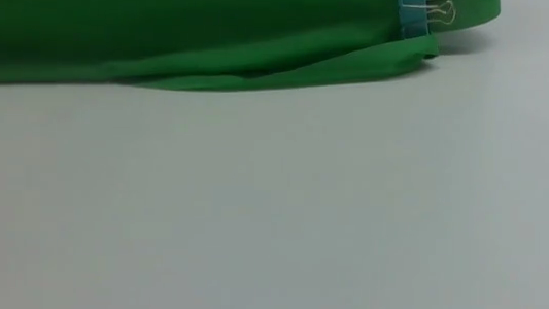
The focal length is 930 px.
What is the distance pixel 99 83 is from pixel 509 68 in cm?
28.9

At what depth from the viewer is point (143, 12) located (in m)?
0.66

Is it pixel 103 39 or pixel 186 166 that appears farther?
pixel 103 39

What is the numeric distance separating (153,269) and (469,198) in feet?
0.56

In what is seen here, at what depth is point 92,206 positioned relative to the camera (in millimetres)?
516

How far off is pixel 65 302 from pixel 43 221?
0.08 m

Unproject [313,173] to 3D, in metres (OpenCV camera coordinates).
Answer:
(0.022, 0.011, 0.537)

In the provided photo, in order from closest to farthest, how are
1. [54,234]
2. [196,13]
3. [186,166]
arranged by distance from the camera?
1. [54,234]
2. [186,166]
3. [196,13]

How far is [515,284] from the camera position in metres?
0.43

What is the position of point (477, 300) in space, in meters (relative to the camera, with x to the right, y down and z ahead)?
(0.092, 0.066, 0.417)

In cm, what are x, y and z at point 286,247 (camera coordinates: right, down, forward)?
(0.6, 4.7, 46.8)

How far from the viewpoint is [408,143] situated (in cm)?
56.2

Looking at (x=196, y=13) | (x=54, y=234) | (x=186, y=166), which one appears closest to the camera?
(x=54, y=234)

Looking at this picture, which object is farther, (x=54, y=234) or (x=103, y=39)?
(x=103, y=39)

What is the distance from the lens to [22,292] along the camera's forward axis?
0.45 m

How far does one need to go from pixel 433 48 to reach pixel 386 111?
0.09m

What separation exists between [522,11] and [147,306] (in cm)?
45.9

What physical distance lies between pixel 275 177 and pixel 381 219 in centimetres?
7.7

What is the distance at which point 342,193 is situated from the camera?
1.689ft

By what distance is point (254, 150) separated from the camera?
1.856 ft

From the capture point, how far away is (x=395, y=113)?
1.970ft

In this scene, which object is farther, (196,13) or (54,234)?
(196,13)

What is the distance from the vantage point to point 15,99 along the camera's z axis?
0.66 meters
